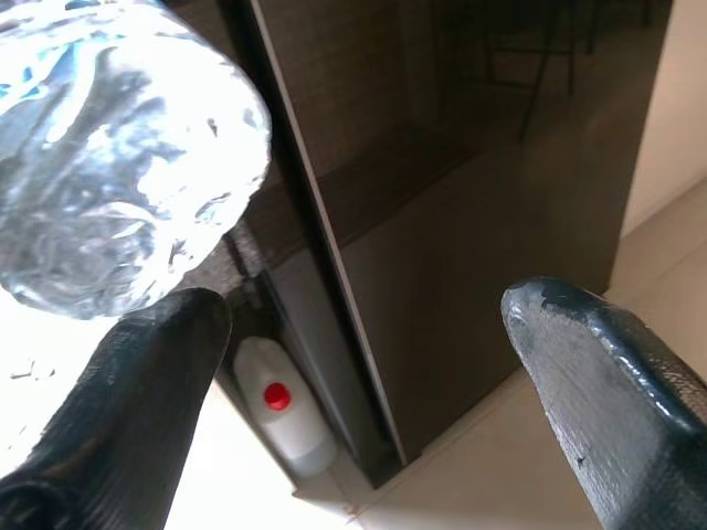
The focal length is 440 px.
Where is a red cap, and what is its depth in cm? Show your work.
Pixel: (276, 394)
Endpoints: (267, 387), (287, 406)
Size in pixels = sqrt((287 - 267)^2 + (406 - 387)^2) = 28 px
Physical size ≈ 4.3 cm
Distance = focal length * physical size / size in pixels = 440 * 4.3 / 28 = 67.6 cm
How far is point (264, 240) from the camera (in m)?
0.413
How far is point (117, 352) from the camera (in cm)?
6.9
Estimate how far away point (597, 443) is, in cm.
7.2
